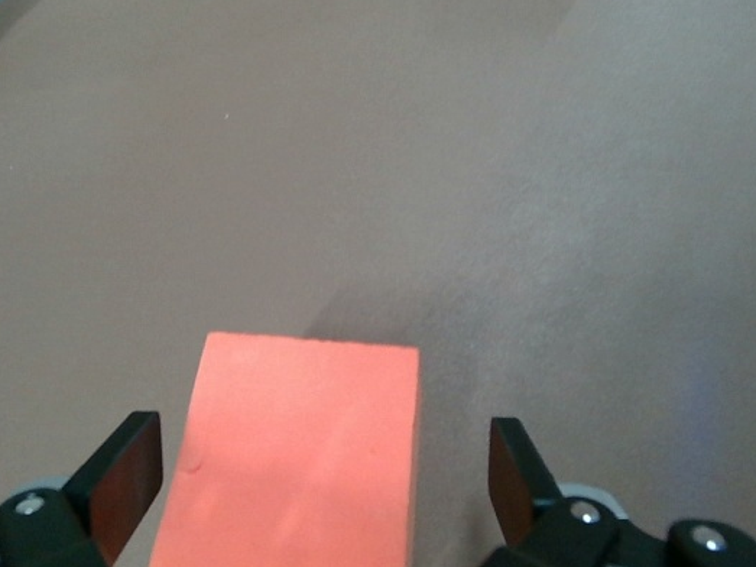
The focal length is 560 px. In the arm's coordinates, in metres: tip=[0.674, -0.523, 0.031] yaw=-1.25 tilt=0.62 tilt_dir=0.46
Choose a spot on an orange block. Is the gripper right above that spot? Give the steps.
Orange block: pixel (301, 452)
Spot straight below the gripper: (326, 445)
Error right in the image ~ -0.002 m
Error up in the image ~ -0.006 m
Image right, in the arm's axes = (cos(yaw), sin(yaw)) = (cos(-1.25), sin(-1.25)) = (0.315, -0.949)
Image up, in the arm's axes = (-sin(yaw), cos(yaw)) = (0.949, 0.315)
Move = error right * image right + error up * image up = -0.002 * (0.315, -0.949) + (-0.006) * (0.949, 0.315) = (-0.006, 0.000) m
Goal = tip + move = (0.674, -0.523) + (-0.006, 0.000) = (0.668, -0.523) m
Length of the move = sqrt((-0.006)**2 + 0.000**2) = 0.006 m
Lined up (within 0.02 m)? 0.006 < 0.02, so yes
